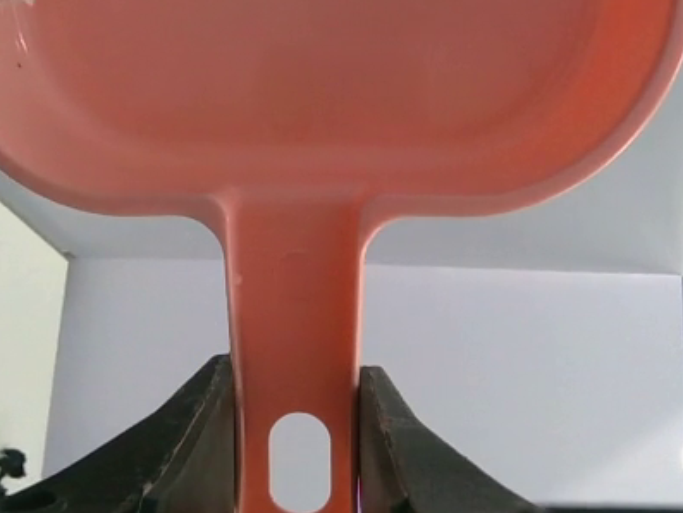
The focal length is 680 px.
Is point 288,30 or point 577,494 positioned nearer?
point 288,30

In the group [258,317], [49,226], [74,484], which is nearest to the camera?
[74,484]

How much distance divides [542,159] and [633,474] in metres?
0.96

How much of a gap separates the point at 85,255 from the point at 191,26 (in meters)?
0.95

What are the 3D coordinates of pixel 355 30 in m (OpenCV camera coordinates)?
(0.003, -0.046, 0.140)

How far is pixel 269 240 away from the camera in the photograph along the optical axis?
0.429ft

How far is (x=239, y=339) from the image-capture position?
133 mm

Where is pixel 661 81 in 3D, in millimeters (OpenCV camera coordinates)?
(58, -32, 125)

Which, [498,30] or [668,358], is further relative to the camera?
[668,358]

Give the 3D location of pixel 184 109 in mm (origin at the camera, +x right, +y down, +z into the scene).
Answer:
(-33, -31, 143)

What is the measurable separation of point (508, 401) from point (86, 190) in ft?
3.04

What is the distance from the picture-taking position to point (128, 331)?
999mm

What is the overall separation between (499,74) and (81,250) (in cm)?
93.9

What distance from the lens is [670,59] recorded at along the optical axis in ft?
0.41

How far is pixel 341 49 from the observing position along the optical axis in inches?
5.55

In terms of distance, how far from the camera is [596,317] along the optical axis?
40.29 inches

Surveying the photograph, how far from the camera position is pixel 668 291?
103.8 centimetres

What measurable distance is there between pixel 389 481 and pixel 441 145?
82 mm

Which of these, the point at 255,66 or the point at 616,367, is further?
the point at 616,367

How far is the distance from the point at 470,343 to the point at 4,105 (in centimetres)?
92.3

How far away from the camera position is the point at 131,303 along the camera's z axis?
1013 millimetres

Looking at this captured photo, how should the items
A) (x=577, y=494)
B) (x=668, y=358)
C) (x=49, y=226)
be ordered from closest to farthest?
(x=49, y=226)
(x=577, y=494)
(x=668, y=358)

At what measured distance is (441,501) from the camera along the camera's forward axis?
0.07 metres
